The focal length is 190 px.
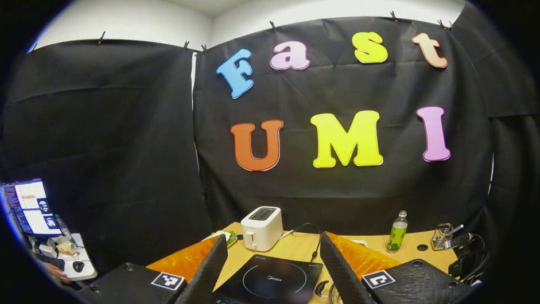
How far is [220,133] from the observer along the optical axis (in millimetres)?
1085

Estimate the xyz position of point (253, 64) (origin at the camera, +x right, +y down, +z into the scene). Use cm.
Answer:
(-9.9, -58.6, 96.8)

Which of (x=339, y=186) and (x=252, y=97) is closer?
(x=339, y=186)

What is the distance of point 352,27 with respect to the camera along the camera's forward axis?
0.720 metres

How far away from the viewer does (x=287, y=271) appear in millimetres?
465

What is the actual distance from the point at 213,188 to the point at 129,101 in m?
0.810

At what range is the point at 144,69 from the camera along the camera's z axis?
2.771 ft

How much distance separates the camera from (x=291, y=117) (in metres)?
0.914

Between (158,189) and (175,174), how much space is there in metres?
0.152

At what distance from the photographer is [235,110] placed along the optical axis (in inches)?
40.78

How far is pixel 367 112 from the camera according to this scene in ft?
2.487

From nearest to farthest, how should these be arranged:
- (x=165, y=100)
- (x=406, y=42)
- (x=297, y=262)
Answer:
1. (x=297, y=262)
2. (x=406, y=42)
3. (x=165, y=100)

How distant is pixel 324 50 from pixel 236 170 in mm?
904

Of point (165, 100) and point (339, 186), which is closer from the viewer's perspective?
point (339, 186)

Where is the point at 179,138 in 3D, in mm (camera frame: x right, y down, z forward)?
(-564, -99, 1049)

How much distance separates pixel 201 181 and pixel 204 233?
1.331 feet

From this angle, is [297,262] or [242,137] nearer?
[297,262]

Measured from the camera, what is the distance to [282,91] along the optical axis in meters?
0.917

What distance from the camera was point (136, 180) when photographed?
2.623 ft

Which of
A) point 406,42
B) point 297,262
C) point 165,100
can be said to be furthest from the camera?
point 165,100

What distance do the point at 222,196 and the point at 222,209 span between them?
0.098 meters

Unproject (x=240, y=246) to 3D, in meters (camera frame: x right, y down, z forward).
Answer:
(-0.133, 0.469, 0.702)

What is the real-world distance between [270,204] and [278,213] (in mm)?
204
